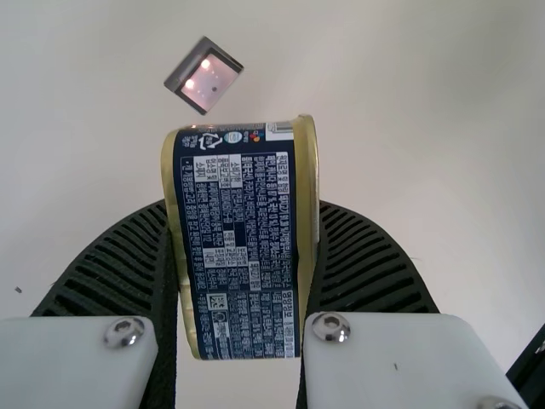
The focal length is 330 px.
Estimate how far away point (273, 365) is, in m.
0.29
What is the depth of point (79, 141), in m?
0.31
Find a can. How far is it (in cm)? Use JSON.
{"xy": [239, 181], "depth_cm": 10.5}
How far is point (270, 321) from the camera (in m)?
0.12
